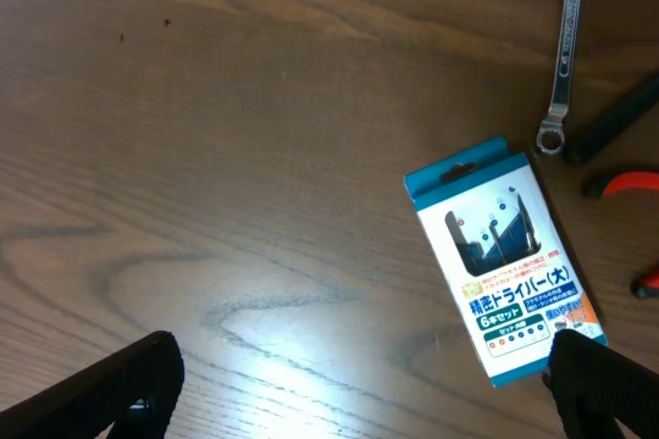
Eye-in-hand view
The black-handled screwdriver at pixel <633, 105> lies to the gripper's right.
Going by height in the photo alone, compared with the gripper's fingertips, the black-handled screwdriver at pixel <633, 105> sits higher.
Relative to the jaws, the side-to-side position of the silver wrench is 13 centimeters right.
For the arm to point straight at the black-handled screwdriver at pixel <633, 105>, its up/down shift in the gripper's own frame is 3 centimeters up.
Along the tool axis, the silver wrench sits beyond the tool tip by 19 centimeters.
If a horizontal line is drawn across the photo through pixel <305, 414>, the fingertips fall above it.
